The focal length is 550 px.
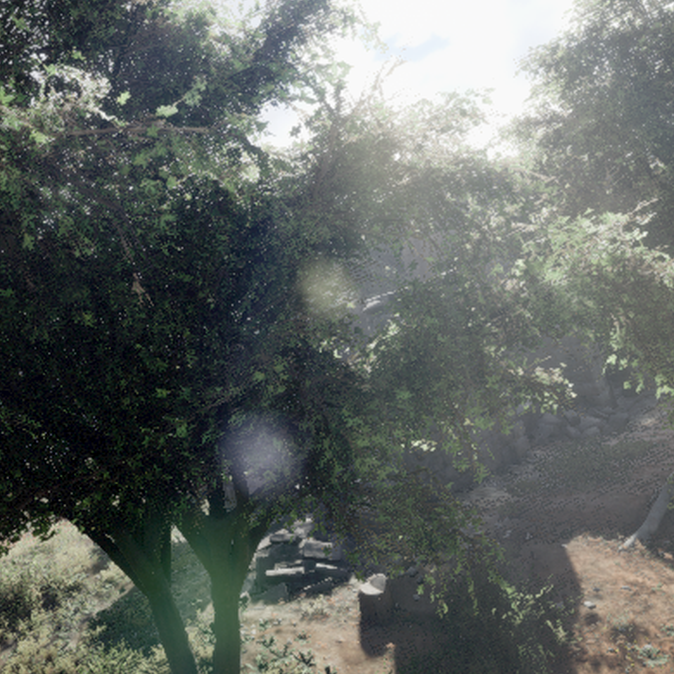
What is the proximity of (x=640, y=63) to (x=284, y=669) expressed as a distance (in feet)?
31.6

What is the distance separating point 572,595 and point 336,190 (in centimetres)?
747

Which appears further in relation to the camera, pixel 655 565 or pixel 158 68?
pixel 655 565

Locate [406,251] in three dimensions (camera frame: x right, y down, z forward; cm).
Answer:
(265, -330, 2216)

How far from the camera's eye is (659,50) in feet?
24.2

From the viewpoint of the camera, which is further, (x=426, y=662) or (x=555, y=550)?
(x=555, y=550)

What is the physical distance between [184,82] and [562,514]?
9.51 meters

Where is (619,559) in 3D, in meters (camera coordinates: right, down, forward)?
(4.39, 3.51, 8.86)

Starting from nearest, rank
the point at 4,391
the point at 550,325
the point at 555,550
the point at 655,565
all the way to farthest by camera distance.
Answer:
the point at 4,391
the point at 550,325
the point at 655,565
the point at 555,550

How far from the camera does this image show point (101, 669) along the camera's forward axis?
7728 millimetres

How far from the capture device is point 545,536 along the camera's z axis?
9823 mm

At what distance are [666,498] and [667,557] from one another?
4.82 ft

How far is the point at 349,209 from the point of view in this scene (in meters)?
4.06

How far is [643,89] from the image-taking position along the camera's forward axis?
828cm

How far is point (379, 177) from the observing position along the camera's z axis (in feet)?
13.0

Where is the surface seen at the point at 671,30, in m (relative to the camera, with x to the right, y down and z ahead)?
(4.11, -3.78, 7.36)

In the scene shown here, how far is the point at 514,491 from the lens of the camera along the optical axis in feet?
37.0

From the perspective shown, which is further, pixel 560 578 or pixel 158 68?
pixel 560 578

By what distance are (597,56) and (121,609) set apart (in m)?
12.3

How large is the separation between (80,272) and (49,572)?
11.3 m

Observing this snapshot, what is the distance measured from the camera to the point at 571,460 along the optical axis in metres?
12.5

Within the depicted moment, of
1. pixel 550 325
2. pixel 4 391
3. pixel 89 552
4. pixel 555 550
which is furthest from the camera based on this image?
pixel 89 552

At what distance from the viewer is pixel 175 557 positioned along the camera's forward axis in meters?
11.8
